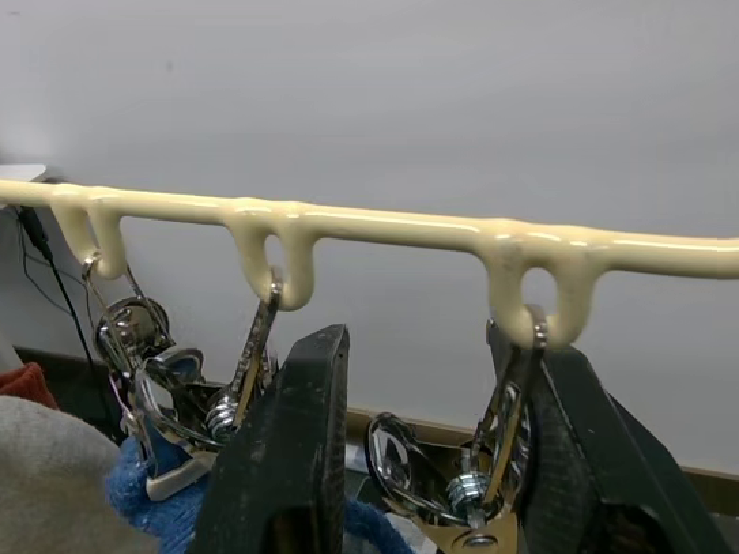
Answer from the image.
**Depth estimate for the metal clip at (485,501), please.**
85 millimeters

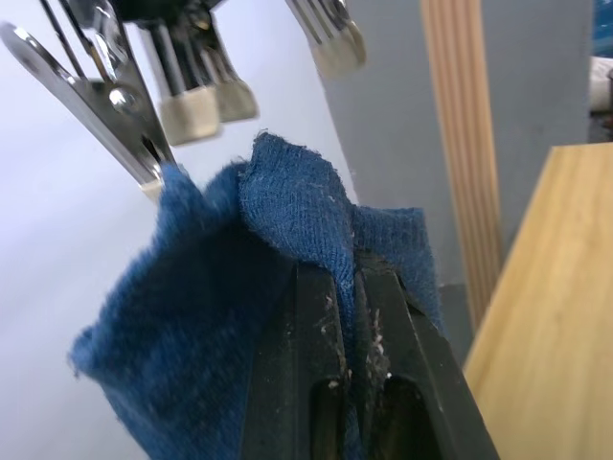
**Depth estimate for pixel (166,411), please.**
77 millimeters

